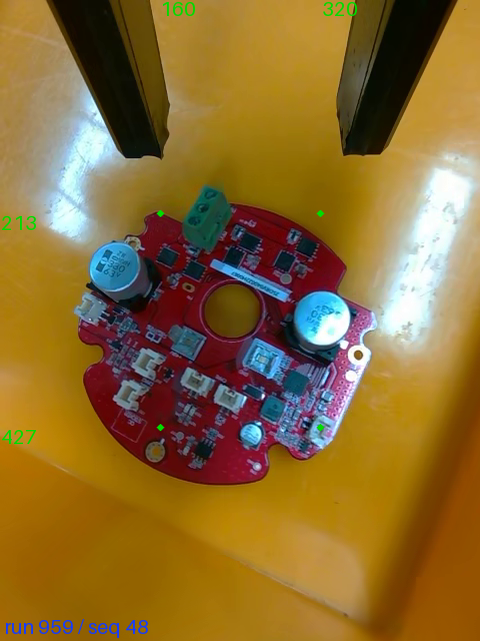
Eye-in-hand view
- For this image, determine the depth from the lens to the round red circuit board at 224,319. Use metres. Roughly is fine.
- 0.13 m
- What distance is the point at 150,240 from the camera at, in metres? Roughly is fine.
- 0.13 m
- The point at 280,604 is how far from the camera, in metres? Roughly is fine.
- 0.12 m
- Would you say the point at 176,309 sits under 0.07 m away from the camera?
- No
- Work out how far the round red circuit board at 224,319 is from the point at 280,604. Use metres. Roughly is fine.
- 0.09 m
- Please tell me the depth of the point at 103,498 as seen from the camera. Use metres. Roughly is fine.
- 0.13 m
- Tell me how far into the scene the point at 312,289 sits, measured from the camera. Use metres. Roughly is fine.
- 0.13 m
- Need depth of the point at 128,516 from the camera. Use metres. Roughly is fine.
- 0.13 m
